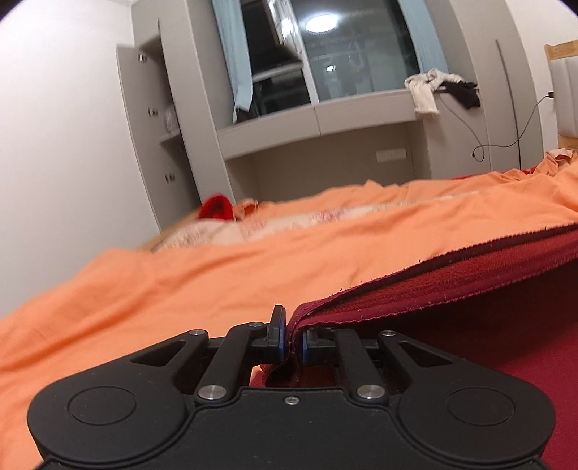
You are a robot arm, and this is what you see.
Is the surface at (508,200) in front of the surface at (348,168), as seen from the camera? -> yes
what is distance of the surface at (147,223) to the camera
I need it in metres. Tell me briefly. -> Along the camera's viewing axis, the surface at (147,223) is 1.82 metres out.
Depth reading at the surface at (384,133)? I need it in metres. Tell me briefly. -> The camera is separated from the surface at (384,133) by 2.13 metres.
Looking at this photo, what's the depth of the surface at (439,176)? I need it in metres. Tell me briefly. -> The surface at (439,176) is at a depth of 1.67 metres.
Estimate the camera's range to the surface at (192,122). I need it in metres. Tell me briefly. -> From the lens, the surface at (192,122) is about 1.80 metres away.
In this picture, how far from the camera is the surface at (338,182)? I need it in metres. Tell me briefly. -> From the viewpoint of this photo, the surface at (338,182) is 2.39 metres away.
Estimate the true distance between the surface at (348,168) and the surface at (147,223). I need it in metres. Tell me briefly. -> Measured point to point, the surface at (348,168) and the surface at (147,223) are 1.74 metres apart.
